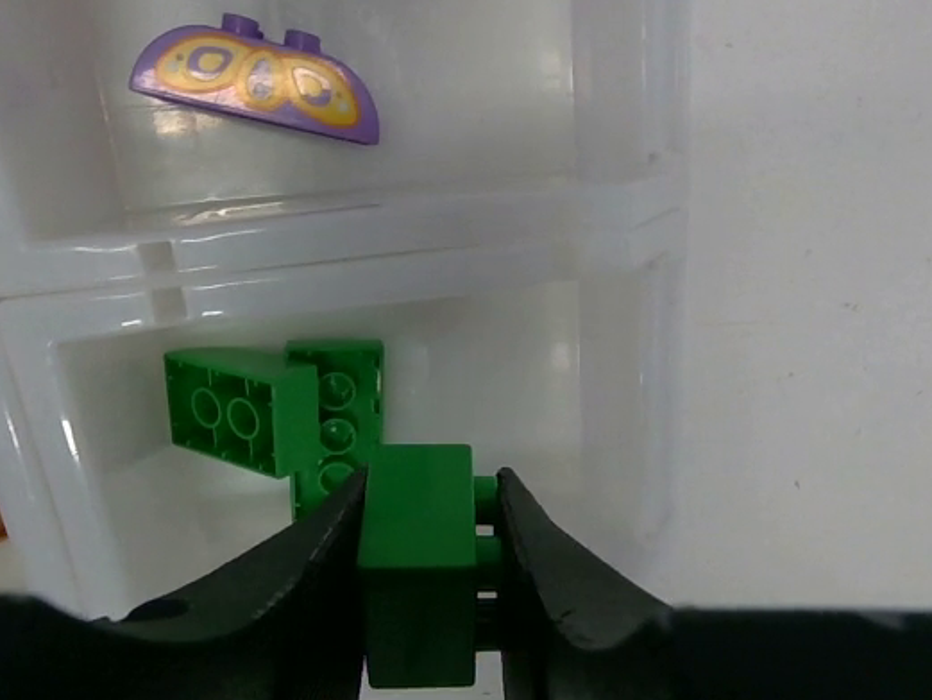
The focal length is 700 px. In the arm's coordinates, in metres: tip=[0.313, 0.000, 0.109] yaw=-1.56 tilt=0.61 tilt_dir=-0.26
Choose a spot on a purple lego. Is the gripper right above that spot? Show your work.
Purple lego: at (233, 72)
Where the gripper would land: (434, 477)
Gap right in the picture: about -0.042 m
Gap up in the picture: about 0.086 m
Picture right, in the arm's axes = (cos(yaw), sin(yaw)) = (cos(-1.56), sin(-1.56)) = (0.011, -1.000)
Picture up, in the arm's axes = (-sin(yaw), cos(yaw)) = (1.000, 0.011)
Move = gap right * picture right + gap up * picture up = -0.042 * (0.011, -1.000) + 0.086 * (1.000, 0.011) = (0.086, 0.043) m
Goal = tip + move = (0.313, 0.000) + (0.086, 0.043) = (0.399, 0.043) m
Length of the move = sqrt(0.086^2 + 0.043^2) = 0.096 m
Lined up (within 0.02 m)? 0.096 >= 0.02, so no
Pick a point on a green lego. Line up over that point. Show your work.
Green lego: at (244, 409)
Where the gripper would land: (434, 477)
Gap right in the picture: about -0.048 m
Gap up in the picture: about -0.006 m, after correcting for the viewing angle (in raw pixels, the point is above the landing spot)
Picture right, in the arm's axes = (cos(yaw), sin(yaw)) = (cos(-1.56), sin(-1.56)) = (0.011, -1.000)
Picture up, in the arm's axes = (-sin(yaw), cos(yaw)) = (1.000, 0.011)
Move = gap right * picture right + gap up * picture up = -0.048 * (0.011, -1.000) + (-0.006) * (1.000, 0.011) = (-0.007, 0.048) m
Goal = tip + move = (0.313, 0.000) + (-0.007, 0.048) = (0.306, 0.048) m
Length of the move = sqrt((-0.007)^2 + 0.048^2) = 0.049 m
Lined up before moving (within 0.02 m)? 0.049 >= 0.02, so no
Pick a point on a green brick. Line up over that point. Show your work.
Green brick: at (419, 520)
Where the gripper would land: (434, 477)
Gap right in the picture: about -0.006 m
Gap up in the picture: about 0.004 m
Picture right, in the arm's axes = (cos(yaw), sin(yaw)) = (cos(-1.56), sin(-1.56)) = (0.011, -1.000)
Picture up, in the arm's axes = (-sin(yaw), cos(yaw)) = (1.000, 0.011)
Move = gap right * picture right + gap up * picture up = -0.006 * (0.011, -1.000) + 0.004 * (1.000, 0.011) = (0.004, 0.006) m
Goal = tip + move = (0.313, 0.000) + (0.004, 0.006) = (0.317, 0.006) m
Length of the move = sqrt(0.004^2 + 0.006^2) = 0.007 m
Lined up before moving (within 0.02 m)? 0.007 < 0.02, so yes
